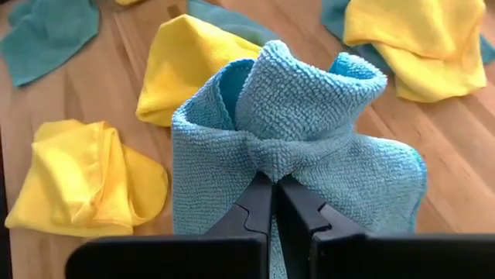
How about the yellow microfiber towel at (93, 192), does it exceed 9 centimeters across? (Y/N)
Y
Depth check: which is nearer the camera, the teal towel at (54, 24) or the yellow microfiber towel at (93, 192)? Reply in plain English.
Should be the yellow microfiber towel.
What distance is there between the yellow microfiber towel at (93, 192) and the teal towel at (54, 24), in centimetres? Reply in plain English.
About 32.2 centimeters, straight-line.
